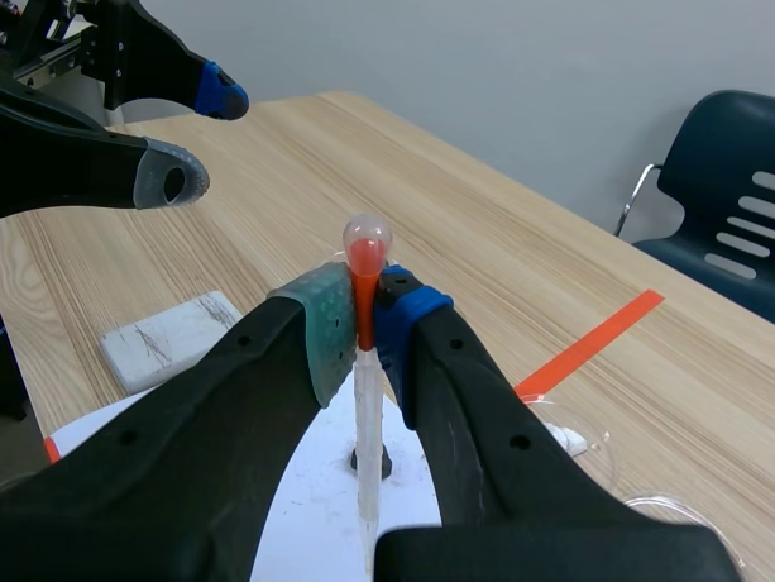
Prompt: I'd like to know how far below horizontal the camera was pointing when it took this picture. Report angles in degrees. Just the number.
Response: 40

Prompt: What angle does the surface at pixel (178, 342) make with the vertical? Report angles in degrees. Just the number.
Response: 87

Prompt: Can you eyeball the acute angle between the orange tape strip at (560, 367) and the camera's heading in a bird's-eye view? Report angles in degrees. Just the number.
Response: 48

